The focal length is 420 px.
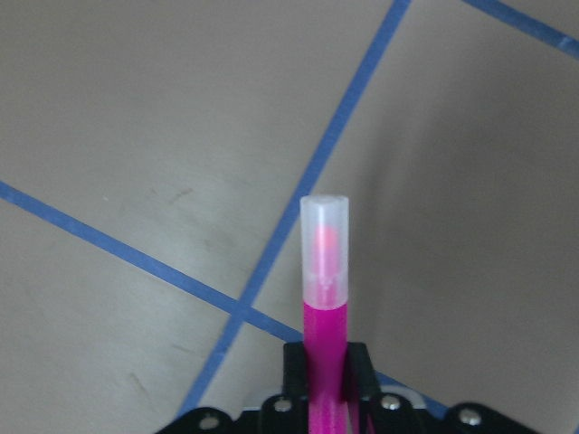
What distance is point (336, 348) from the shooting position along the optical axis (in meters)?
0.14

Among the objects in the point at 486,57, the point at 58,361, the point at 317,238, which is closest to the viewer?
the point at 317,238

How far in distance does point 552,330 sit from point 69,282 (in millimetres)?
323

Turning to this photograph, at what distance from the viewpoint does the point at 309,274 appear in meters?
0.14

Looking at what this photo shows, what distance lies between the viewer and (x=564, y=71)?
0.863 feet

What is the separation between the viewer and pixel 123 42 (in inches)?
10.54

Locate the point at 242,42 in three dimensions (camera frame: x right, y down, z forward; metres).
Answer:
(-0.031, -0.112, 0.266)

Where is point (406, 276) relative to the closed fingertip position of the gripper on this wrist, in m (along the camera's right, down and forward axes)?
(0.063, -0.020, 0.115)

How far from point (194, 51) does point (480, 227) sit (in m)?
0.22

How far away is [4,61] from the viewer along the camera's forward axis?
0.887 feet

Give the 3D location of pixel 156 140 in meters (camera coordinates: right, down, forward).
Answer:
(-0.088, -0.051, 0.272)

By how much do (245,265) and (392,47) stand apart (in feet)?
0.55

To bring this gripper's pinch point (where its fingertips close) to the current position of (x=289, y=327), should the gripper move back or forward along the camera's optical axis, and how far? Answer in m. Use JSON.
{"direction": "forward", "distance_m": 0.120}

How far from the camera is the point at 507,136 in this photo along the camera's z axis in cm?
26.7

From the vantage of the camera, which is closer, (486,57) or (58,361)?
(486,57)

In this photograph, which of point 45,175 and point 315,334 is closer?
point 315,334

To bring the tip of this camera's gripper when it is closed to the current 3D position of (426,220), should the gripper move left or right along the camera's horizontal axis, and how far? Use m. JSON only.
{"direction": "right", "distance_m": 0.075}

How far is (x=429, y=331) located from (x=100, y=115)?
0.26 m

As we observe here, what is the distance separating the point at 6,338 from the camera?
0.933ft

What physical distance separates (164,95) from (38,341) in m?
0.19

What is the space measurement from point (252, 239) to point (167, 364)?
0.340 feet

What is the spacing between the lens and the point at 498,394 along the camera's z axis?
0.921 feet

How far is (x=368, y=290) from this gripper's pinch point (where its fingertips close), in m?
0.12

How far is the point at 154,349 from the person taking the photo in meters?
0.28

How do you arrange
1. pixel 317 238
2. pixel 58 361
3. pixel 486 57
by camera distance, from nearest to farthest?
pixel 317 238 < pixel 486 57 < pixel 58 361

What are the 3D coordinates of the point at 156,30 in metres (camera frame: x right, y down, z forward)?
(-0.086, -0.120, 0.267)

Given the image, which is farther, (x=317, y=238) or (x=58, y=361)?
(x=58, y=361)
